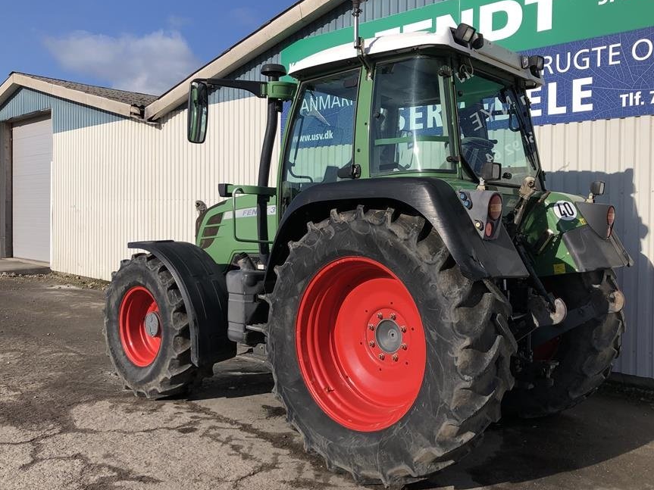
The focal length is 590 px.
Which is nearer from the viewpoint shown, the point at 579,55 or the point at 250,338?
the point at 250,338

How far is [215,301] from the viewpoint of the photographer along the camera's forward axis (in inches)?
186

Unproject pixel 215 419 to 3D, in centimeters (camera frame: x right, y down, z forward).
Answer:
(-85, 134, 458)

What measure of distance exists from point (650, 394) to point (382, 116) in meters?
3.89

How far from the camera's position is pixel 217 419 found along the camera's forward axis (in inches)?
180

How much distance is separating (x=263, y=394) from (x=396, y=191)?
9.16 ft

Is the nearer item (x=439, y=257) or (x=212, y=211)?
(x=439, y=257)

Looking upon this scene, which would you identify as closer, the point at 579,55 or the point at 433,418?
the point at 433,418

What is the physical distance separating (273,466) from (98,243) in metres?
10.6

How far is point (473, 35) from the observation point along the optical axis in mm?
3528

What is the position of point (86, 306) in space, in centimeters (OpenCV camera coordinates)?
(-399, 102, 1000)

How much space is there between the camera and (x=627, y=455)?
4045mm

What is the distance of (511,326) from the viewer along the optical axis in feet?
11.6

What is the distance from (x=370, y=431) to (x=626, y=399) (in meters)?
3.32

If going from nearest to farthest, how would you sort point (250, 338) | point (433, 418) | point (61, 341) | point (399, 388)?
point (433, 418)
point (399, 388)
point (250, 338)
point (61, 341)

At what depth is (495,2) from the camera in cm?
642

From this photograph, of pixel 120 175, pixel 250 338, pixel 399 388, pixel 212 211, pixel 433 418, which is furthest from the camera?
pixel 120 175

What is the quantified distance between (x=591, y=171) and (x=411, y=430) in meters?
3.89

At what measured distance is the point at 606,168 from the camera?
5.70m

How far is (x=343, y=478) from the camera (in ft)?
11.7

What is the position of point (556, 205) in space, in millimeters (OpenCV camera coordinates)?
(1493, -256, 3769)

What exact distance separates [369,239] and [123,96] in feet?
41.9

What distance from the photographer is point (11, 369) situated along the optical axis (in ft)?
19.8
